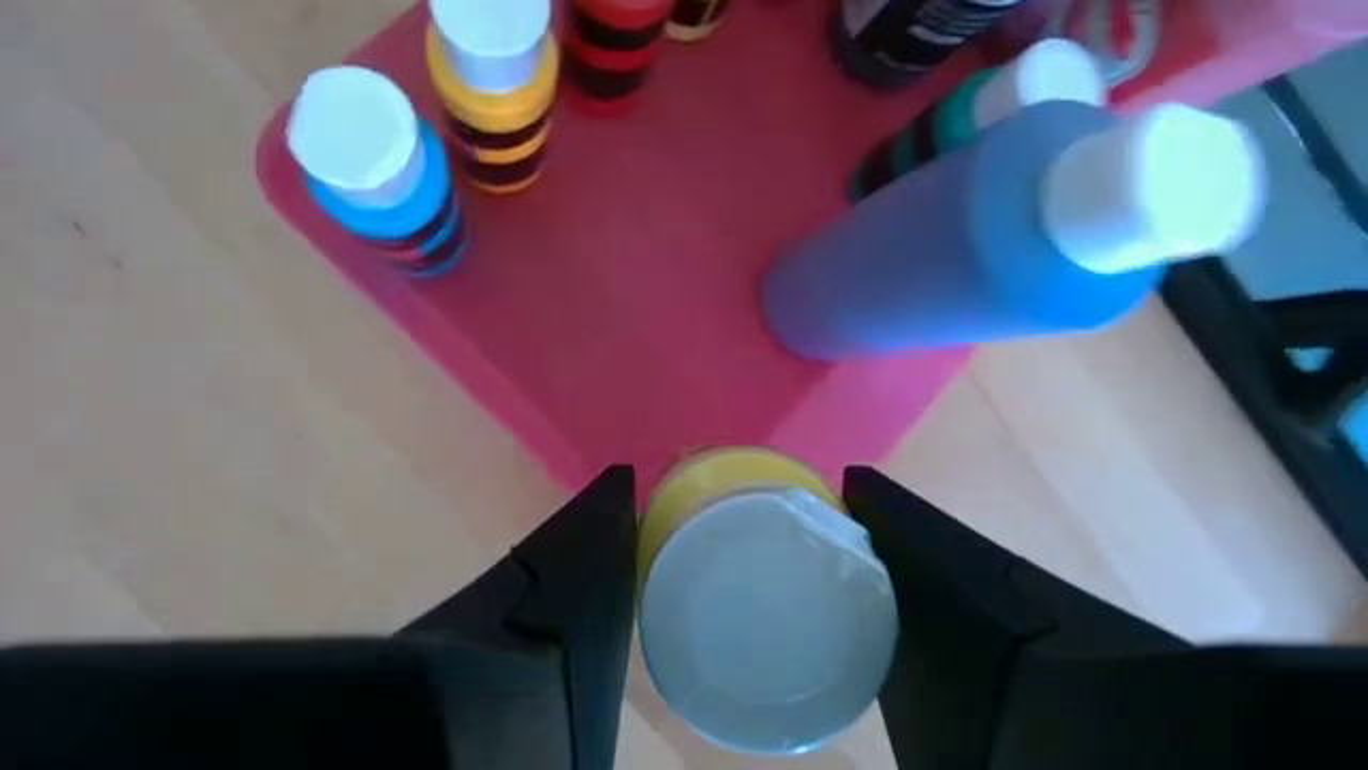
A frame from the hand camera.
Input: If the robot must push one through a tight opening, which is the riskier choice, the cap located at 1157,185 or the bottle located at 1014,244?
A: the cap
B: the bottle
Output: B
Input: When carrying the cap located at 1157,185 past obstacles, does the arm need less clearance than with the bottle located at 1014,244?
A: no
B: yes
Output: B
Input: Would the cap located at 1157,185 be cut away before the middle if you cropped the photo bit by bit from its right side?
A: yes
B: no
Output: A
